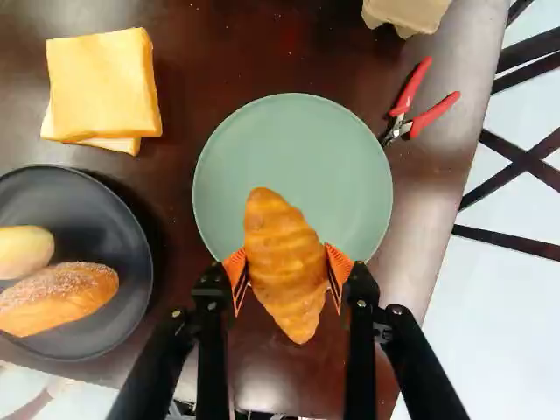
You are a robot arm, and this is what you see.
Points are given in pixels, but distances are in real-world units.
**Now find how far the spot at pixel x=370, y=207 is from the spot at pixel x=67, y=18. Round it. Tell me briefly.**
Just about 0.47 meters.

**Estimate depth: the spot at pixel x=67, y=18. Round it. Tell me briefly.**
0.24 meters.

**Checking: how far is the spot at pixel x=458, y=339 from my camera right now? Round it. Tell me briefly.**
Estimated at 1.18 meters.

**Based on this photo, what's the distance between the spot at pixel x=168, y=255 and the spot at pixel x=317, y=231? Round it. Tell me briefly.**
That's roughly 0.21 meters.

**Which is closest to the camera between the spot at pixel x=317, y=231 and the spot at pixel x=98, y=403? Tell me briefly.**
The spot at pixel x=317, y=231 sits closer.

